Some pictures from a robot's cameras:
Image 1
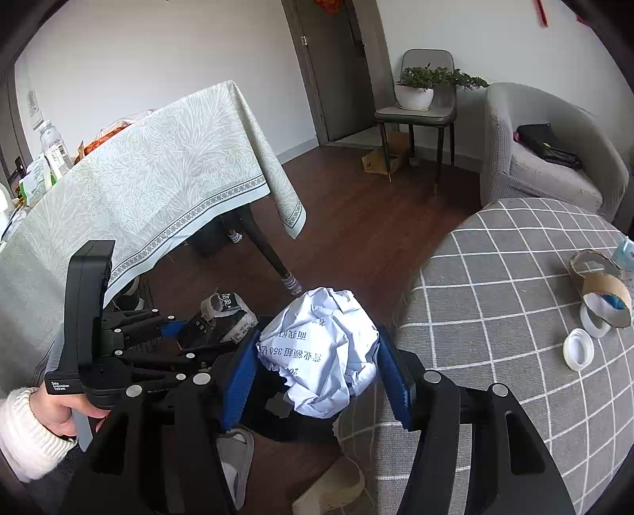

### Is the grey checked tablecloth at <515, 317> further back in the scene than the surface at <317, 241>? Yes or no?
No

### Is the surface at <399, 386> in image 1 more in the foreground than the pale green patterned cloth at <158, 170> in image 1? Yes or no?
Yes

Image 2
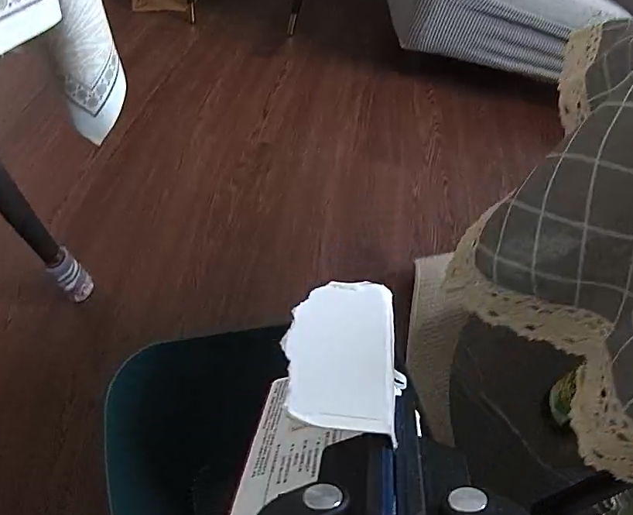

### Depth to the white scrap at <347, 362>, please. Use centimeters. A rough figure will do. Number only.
12

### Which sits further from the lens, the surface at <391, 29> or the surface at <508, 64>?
surface at <391, 29>

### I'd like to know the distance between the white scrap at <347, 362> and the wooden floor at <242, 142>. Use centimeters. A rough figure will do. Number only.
85

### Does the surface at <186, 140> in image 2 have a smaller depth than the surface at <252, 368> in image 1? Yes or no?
No

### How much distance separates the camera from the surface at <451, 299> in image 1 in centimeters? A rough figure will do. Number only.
16

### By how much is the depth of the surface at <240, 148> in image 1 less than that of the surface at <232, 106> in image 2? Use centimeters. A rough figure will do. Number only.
53

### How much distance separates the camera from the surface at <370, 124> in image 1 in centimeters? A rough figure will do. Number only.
237

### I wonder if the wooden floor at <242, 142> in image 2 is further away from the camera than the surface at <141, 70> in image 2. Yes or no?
No

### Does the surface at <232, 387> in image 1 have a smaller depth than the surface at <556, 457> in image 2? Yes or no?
Yes

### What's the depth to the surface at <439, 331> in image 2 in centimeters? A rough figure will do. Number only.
66

